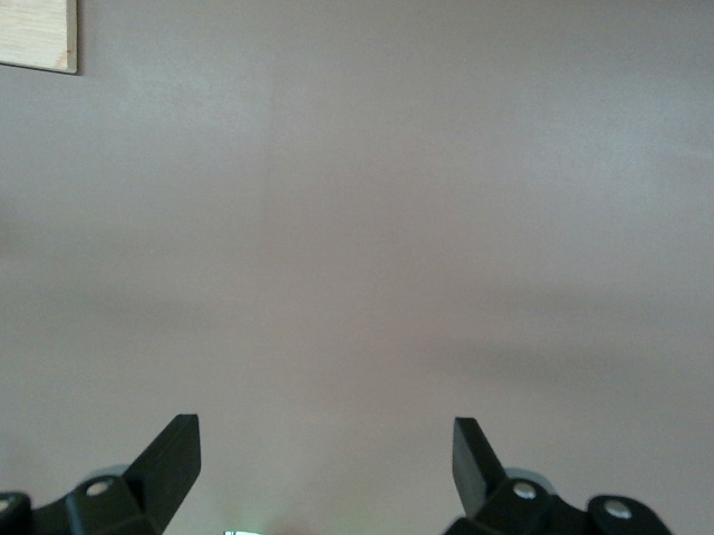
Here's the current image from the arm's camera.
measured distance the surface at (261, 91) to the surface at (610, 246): 46.6 centimetres
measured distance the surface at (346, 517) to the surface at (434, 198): 48.3 centimetres
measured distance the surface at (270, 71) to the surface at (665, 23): 44.7 centimetres
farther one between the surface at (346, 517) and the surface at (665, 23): the surface at (346, 517)
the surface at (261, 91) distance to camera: 51.0 centimetres
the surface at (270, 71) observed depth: 50.5 centimetres
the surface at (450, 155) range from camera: 51.7 centimetres
